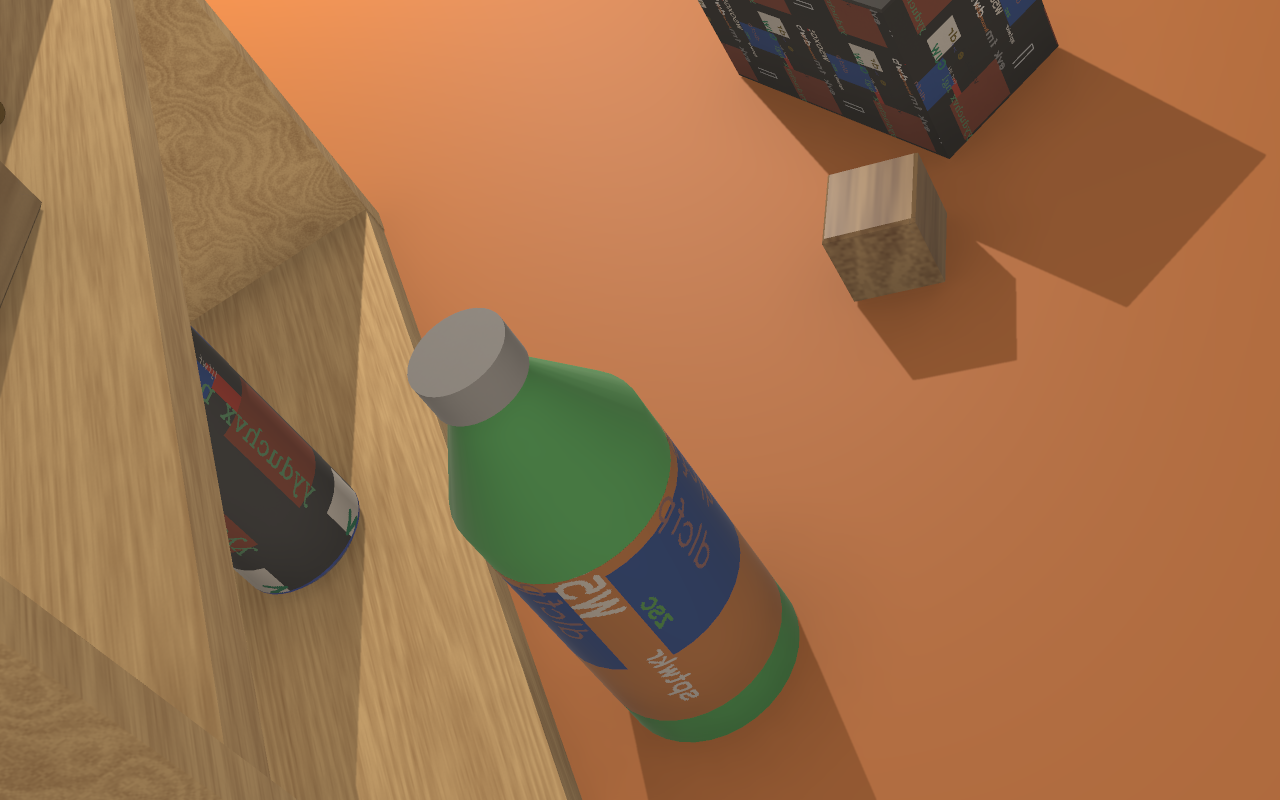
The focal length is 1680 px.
What's the z-distance of the bottle at x=605, y=531 from the camera?
1) 2624 millimeters
2) 820 millimeters
3) 1467 millimeters
4) 458 millimeters
4) 458 millimeters
What's the z-distance of the cube at x=885, y=228 from the camera?
1) 405 millimeters
2) 589 millimeters
2) 589 millimeters
What's the z-distance of the surface at x=56, y=359 from the camera?
1) 441 millimeters
2) 245 millimeters
3) 75 millimeters
4) 136 millimeters
1) 441 millimeters
